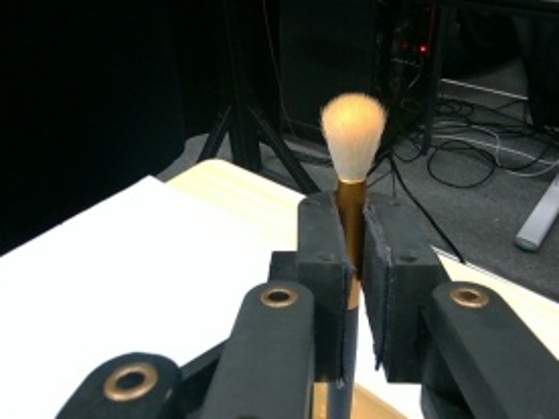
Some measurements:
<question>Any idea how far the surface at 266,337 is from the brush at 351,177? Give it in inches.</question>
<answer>1.8</answer>
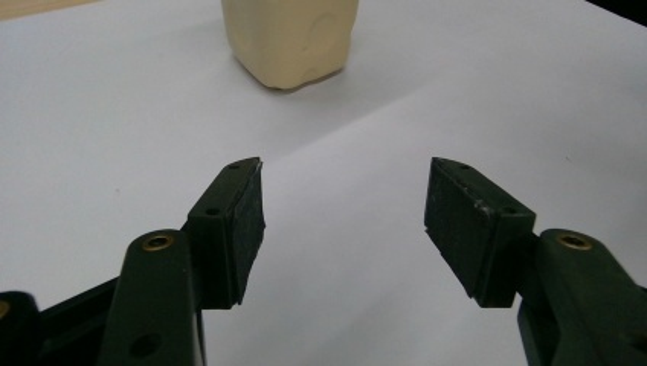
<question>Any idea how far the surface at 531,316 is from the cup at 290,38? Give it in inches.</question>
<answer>8.1</answer>
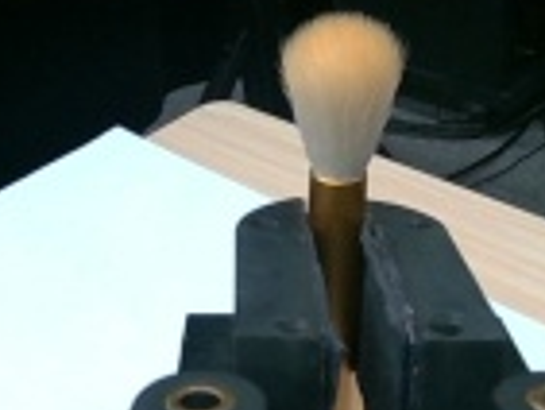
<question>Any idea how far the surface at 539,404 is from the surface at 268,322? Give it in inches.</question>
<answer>1.0</answer>
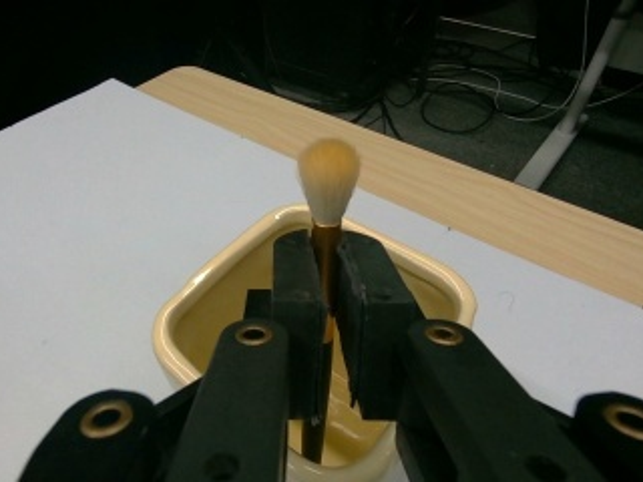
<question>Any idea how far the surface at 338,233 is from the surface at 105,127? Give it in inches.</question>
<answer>15.0</answer>
